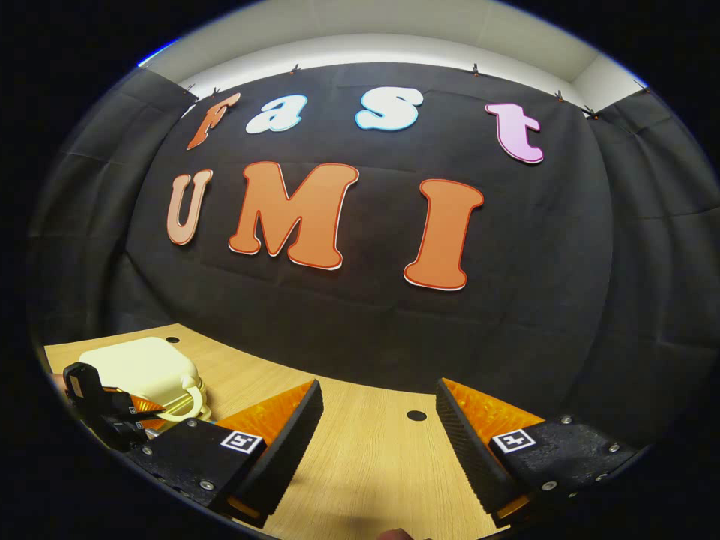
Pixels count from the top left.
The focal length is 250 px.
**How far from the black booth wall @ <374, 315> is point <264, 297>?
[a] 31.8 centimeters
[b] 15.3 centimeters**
a

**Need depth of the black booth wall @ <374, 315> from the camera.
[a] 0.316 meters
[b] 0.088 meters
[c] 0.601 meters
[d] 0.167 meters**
c

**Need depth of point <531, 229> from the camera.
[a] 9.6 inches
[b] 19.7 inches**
b

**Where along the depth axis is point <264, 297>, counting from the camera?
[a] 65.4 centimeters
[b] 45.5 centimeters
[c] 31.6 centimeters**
a

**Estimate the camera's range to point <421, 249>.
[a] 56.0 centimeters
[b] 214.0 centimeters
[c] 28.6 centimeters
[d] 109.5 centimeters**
a

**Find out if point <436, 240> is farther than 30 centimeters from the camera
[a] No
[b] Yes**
b

